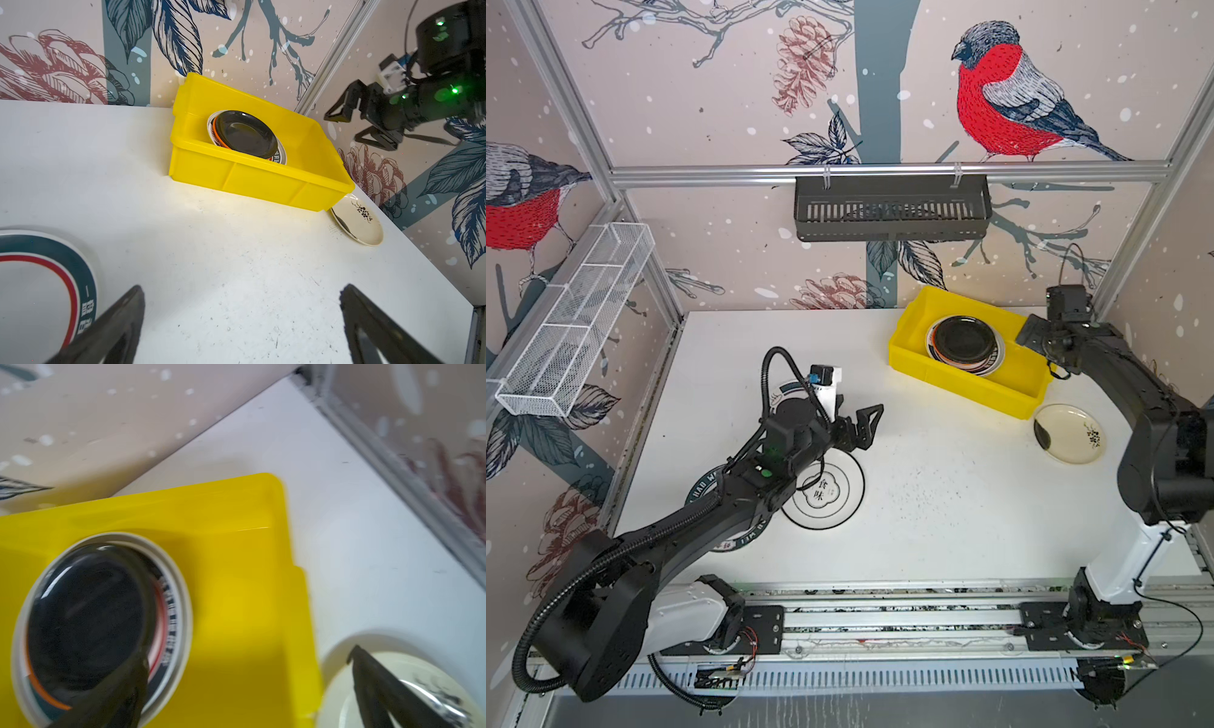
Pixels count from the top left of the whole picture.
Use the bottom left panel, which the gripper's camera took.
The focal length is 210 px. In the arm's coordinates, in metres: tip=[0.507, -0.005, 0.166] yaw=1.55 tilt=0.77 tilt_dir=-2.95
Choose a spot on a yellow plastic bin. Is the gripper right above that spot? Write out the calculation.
Yellow plastic bin: at (238, 604)
Going straight down, the gripper lands at: (275, 627)
Offset right in the picture ≈ -0.045 m
Offset up in the picture ≈ 0.025 m
Picture right, in the arm's axes = (cos(yaw), sin(yaw)) = (cos(1.55), sin(1.55)) = (0.021, 1.000)
Picture up, in the arm's axes = (-sin(yaw), cos(yaw)) = (-1.000, 0.021)
Move = offset right × picture right + offset up × picture up = -0.045 × (0.021, 1.000) + 0.025 × (-1.000, 0.021) = (-0.026, -0.044) m
New position = tip + move = (0.507, -0.005) + (-0.026, -0.044) = (0.481, -0.049) m
Length of the move = √((-0.026)² + (-0.044)²) = 0.051 m
Lined up (within 0.02 m)? 0.051 ≥ 0.02, so no
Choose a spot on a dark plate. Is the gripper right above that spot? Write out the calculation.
Dark plate: at (87, 622)
Going straight down, the gripper lands at: (275, 627)
Offset right in the picture ≈ -0.203 m
Offset up in the picture ≈ 0.008 m
Picture right, in the arm's axes = (cos(yaw), sin(yaw)) = (cos(1.55), sin(1.55)) = (0.021, 1.000)
Picture up, in the arm's axes = (-sin(yaw), cos(yaw)) = (-1.000, 0.021)
Move = offset right × picture right + offset up × picture up = -0.203 × (0.021, 1.000) + 0.008 × (-1.000, 0.021) = (-0.012, -0.203) m
New position = tip + move = (0.507, -0.005) + (-0.012, -0.203) = (0.495, -0.208) m
Length of the move = √((-0.012)² + (-0.203)²) = 0.203 m
Lined up (within 0.02 m)? 0.203 ≥ 0.02, so no
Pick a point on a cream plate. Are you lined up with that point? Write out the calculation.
Cream plate: at (336, 692)
Going straight down, the gripper lands at: (275, 627)
Offset right in the picture ≈ 0.058 m
Offset up in the picture ≈ -0.057 m
Picture right, in the arm's axes = (cos(yaw), sin(yaw)) = (cos(1.55), sin(1.55)) = (0.021, 1.000)
Picture up, in the arm's axes = (-sin(yaw), cos(yaw)) = (-1.000, 0.021)
Move = offset right × picture right + offset up × picture up = 0.058 × (0.021, 1.000) + (-0.057) × (-1.000, 0.021) = (0.058, 0.057) m
New position = tip + move = (0.507, -0.005) + (0.058, 0.057) = (0.565, 0.052) m
Length of the move = √(0.058² + 0.057²) = 0.081 m
Lined up (within 0.02 m)? 0.081 ≥ 0.02, so no
